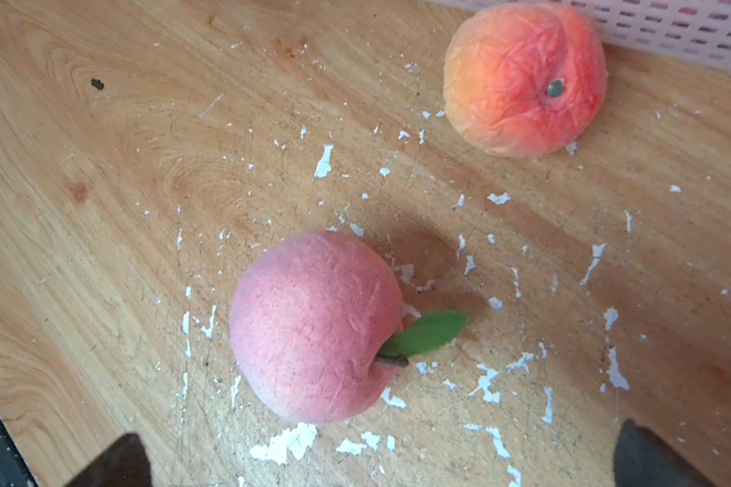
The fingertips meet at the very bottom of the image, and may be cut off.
Tell me the sideways distance I'd have to cover to line up with the leaf located at column 425, row 335. Report lengths in cm.
right 1.7 cm

How far forward along the gripper's pointing direction does the leaf located at column 425, row 335 sit relative to the gripper's fingertips in cm?
9.6 cm

